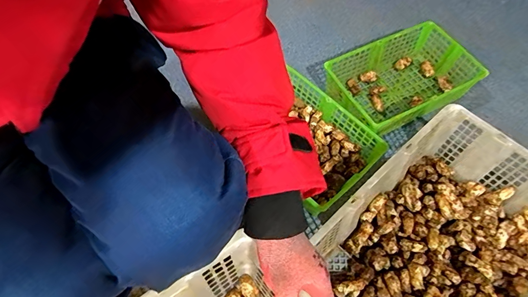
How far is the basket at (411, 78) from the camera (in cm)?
90.1
